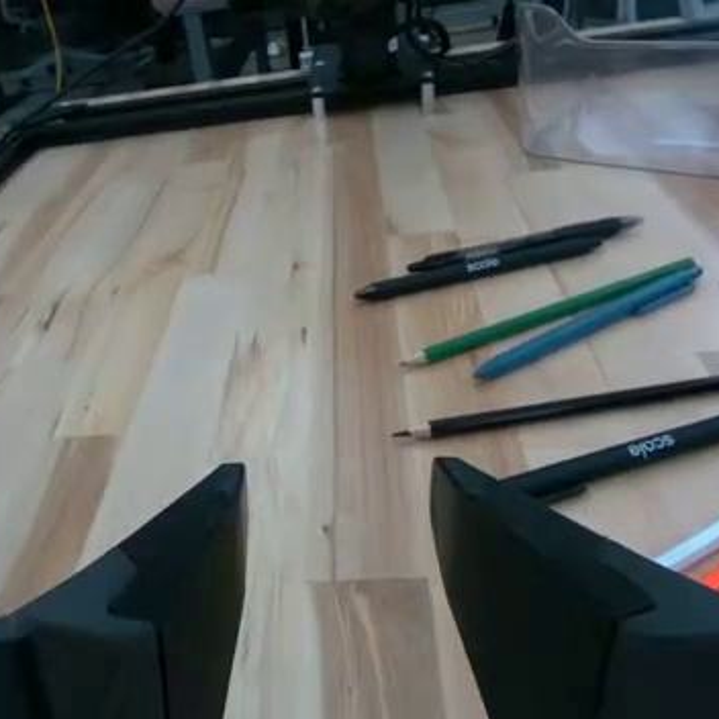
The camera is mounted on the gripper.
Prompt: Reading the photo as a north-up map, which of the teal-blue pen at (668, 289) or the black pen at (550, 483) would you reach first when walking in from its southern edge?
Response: the black pen

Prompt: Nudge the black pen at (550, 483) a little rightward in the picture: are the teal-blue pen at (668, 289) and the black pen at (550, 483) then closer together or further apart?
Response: closer together

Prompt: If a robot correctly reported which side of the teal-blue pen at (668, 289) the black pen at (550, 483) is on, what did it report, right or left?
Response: left

